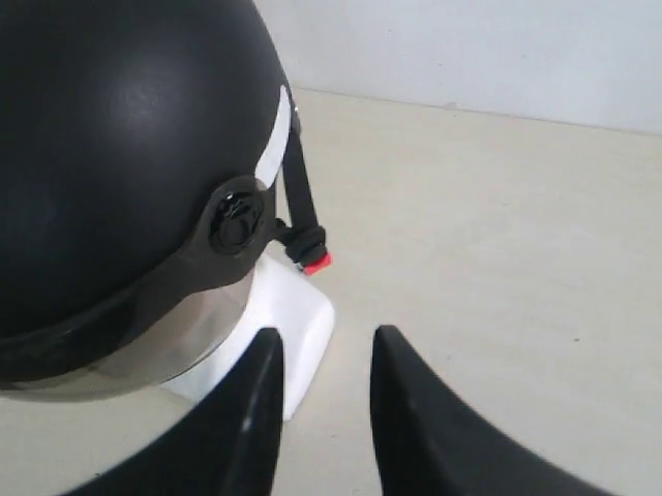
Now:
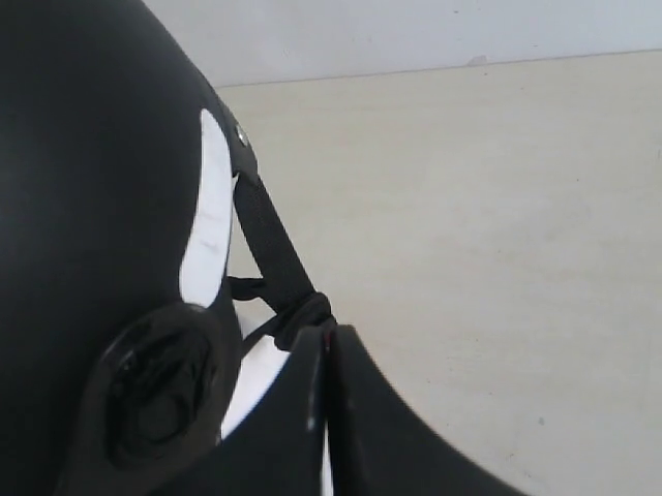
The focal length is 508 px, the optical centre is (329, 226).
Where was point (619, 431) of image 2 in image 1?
[483, 376]
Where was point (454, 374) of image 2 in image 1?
[377, 325]
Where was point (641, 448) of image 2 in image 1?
[496, 389]
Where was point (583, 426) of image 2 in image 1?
[460, 370]
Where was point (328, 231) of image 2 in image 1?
hidden
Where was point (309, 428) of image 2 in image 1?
on the gripper
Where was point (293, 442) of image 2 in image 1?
on the gripper
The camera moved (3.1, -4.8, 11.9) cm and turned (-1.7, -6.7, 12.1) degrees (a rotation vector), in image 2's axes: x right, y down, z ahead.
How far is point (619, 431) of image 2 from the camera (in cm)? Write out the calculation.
Same point in image 1: (483, 376)
Lens distortion: small
Without the rotation = (483, 376) rotated by (1.7, 6.7, -12.1) degrees = (577, 323)
Parallax in y = 323 − 431 = -108 px
Pixels from centre = 323 − 226 = 97 px
Depth = (focal length × move down − pixels from centre × move ahead) / parallax = (508 × (-4.8) − 97 × 11.9) / (-108) = (-2438.4 − 1154.3) / (-108) = -3592.7 / (-108) = 33.3 cm
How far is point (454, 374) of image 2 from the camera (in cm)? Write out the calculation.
Same point in image 1: (377, 325)
Lens distortion: small
Without the rotation = (377, 325) rotated by (1.7, 6.7, -12.1) degrees = (456, 293)
Parallax in y = 293 − 374 = -81 px
Pixels from centre = 293 − 226 = 67 px
Depth = (focal length × move down − pixels from centre × move ahead) / parallax = (508 × (-4.8) − 67 × 11.9) / (-81) = (-2438.4 − 797.3) / (-81) = -3235.7 / (-81) = 39.9 cm
